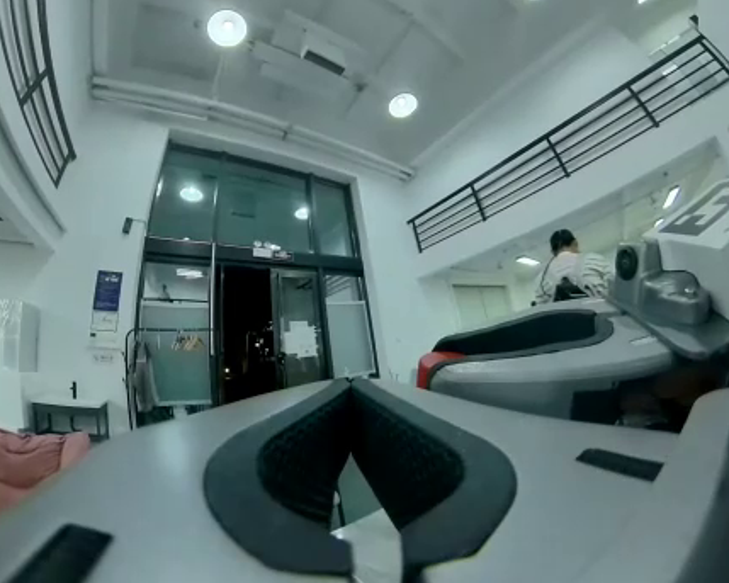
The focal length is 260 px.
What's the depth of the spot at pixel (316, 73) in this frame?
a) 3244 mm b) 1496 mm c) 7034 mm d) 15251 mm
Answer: a
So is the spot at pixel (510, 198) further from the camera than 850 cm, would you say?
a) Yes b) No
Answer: b
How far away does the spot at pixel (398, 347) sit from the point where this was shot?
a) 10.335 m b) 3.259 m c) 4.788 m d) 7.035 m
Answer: c
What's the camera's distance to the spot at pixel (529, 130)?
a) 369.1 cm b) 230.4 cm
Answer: a
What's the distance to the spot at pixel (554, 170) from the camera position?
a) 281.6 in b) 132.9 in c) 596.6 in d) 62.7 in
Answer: b
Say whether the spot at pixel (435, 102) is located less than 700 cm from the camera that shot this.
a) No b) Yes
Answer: b
